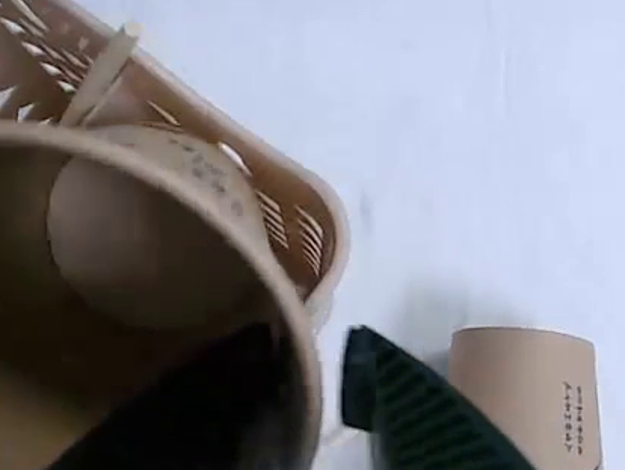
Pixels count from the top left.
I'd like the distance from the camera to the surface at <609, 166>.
30.9 centimetres
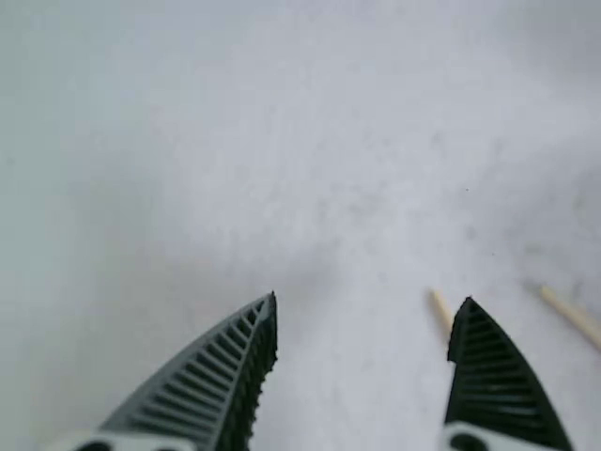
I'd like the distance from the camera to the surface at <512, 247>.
19.4 centimetres
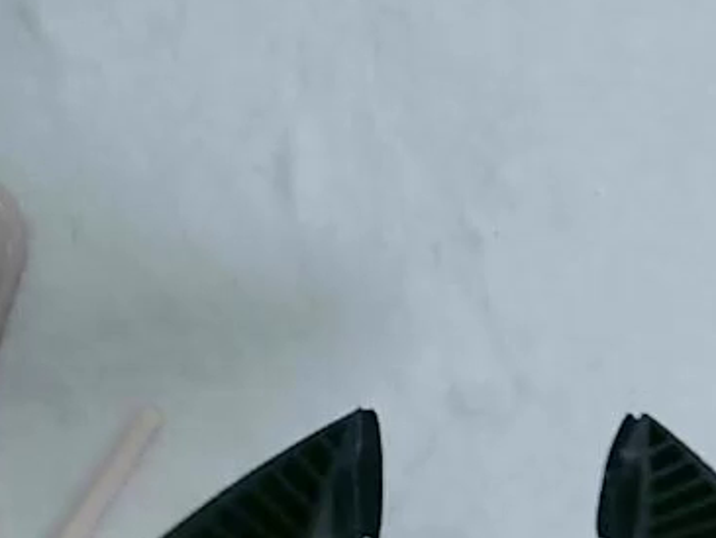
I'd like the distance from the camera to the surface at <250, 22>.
19.7 centimetres
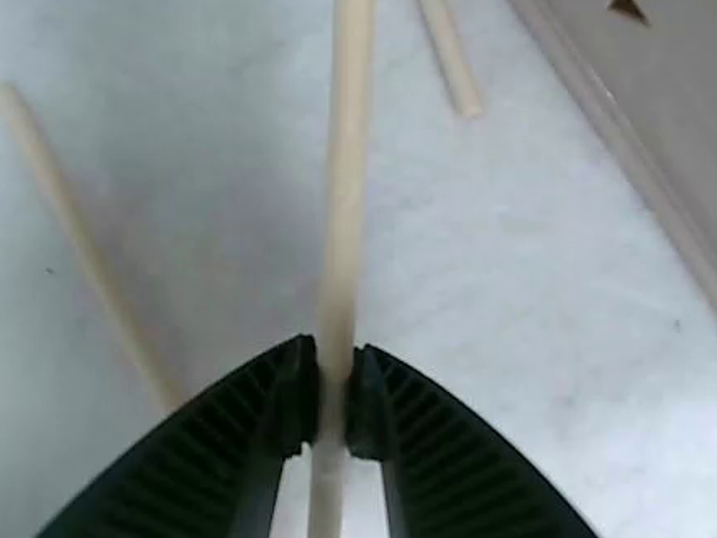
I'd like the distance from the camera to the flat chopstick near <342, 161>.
14.0 centimetres
